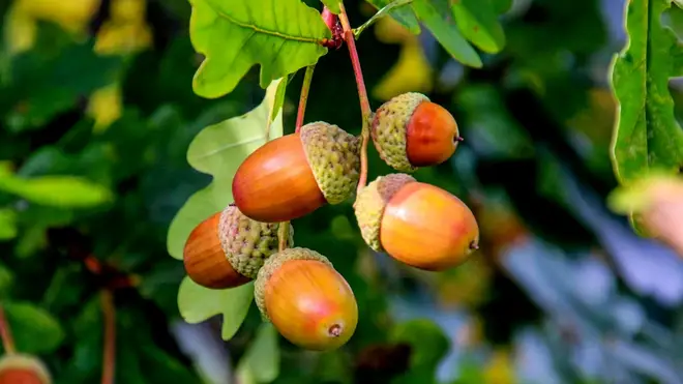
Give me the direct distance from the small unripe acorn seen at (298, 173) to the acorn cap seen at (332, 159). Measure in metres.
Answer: roughly 0.008 m
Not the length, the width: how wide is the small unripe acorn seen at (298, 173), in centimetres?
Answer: Roughly 1.7 cm.
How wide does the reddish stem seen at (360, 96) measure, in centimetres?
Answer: It measures about 0.2 cm.
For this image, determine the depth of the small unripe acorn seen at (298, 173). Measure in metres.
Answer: I'd say 0.312 m.
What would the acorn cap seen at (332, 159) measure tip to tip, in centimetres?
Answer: It measures roughly 1.8 cm.
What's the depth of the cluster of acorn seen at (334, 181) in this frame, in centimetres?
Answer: About 31.5 cm from the camera.
